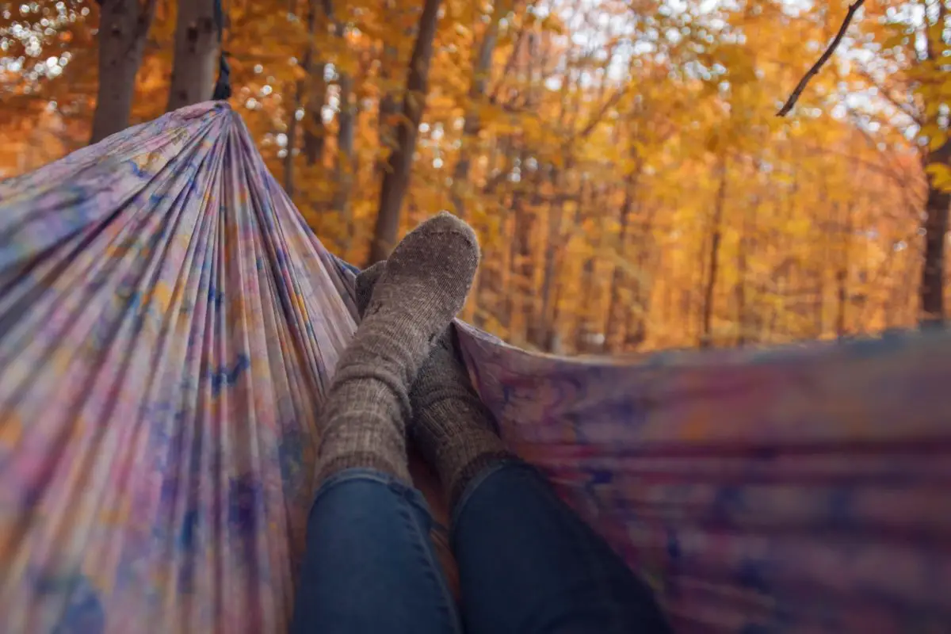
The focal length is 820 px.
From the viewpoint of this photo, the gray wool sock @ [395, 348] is 80.2cm away.
